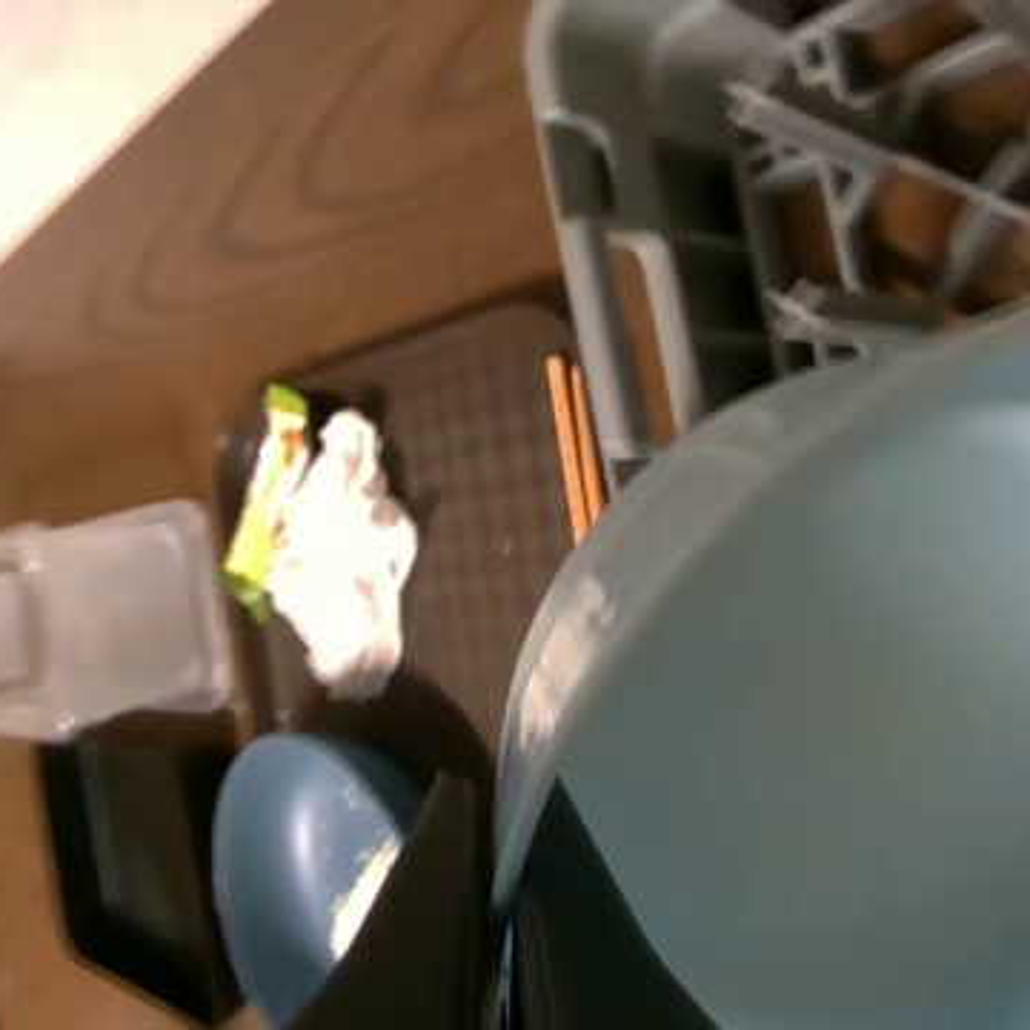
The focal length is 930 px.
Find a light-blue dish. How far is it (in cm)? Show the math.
Location: (319, 802)
Edges: (216, 830), (344, 900)
Size in pixels = √((344 - 216)² + (900 - 830)²) = 146 px
Actual size ≈ 8.4 cm
Distance = focal length × actual size / size in pixels = 930 × 8.4 / 146 = 53.5 cm
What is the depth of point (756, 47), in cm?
28.5
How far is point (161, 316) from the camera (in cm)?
61.9
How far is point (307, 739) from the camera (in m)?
0.472
